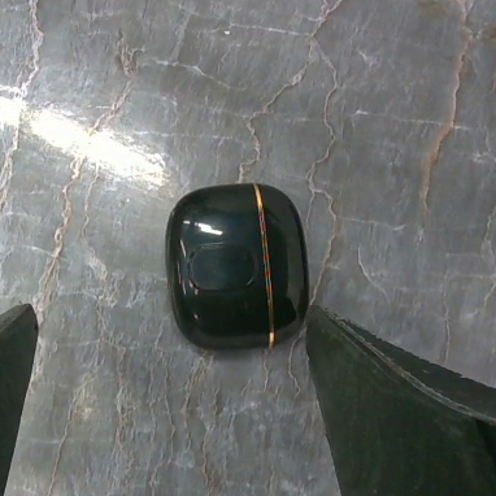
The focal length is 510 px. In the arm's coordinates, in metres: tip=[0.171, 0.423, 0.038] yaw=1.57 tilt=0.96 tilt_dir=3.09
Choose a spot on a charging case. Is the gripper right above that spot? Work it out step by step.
Charging case: at (235, 266)
Where the gripper would land: (165, 321)
Offset right in the image ≈ 0.020 m
Offset up in the image ≈ 0.017 m
Image right, in the arm's axes = (cos(yaw), sin(yaw)) = (cos(1.57), sin(1.57)) = (0.001, 1.000)
Image up, in the arm's axes = (-sin(yaw), cos(yaw)) = (-1.000, 0.001)
Move = offset right · image right + offset up · image up = 0.020 · (0.001, 1.000) + 0.017 · (-1.000, 0.001) = (-0.017, 0.020) m
Goal = tip + move = (0.171, 0.423) + (-0.017, 0.020) = (0.154, 0.443) m
Distance to move = √((-0.017)² + 0.020²) = 0.026 m
Lined up (within 0.02 m)? 0.026 ≥ 0.02, so no
